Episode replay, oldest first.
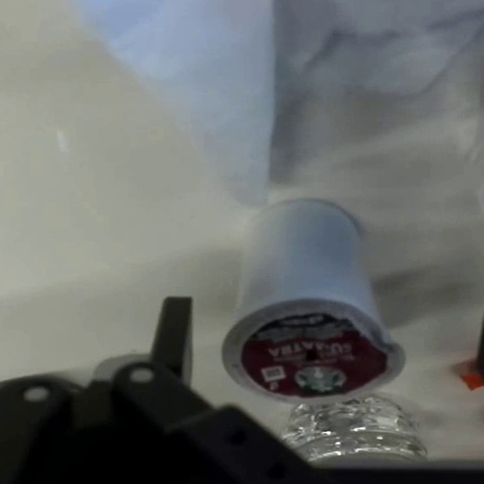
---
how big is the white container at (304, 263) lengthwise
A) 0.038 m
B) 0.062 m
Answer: B
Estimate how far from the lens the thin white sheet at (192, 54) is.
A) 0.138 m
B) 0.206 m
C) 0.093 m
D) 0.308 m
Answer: A
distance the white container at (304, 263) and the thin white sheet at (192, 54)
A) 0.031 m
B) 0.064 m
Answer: B
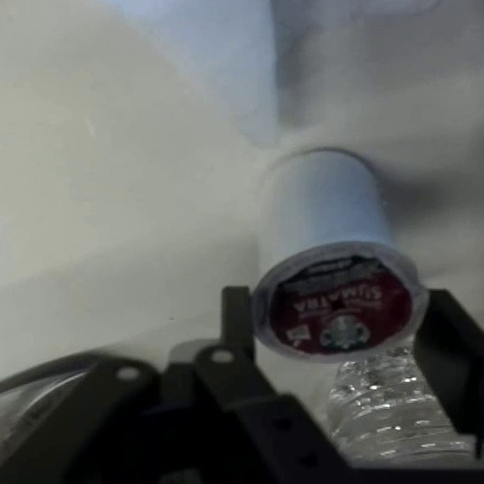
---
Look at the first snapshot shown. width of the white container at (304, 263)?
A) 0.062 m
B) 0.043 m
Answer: B
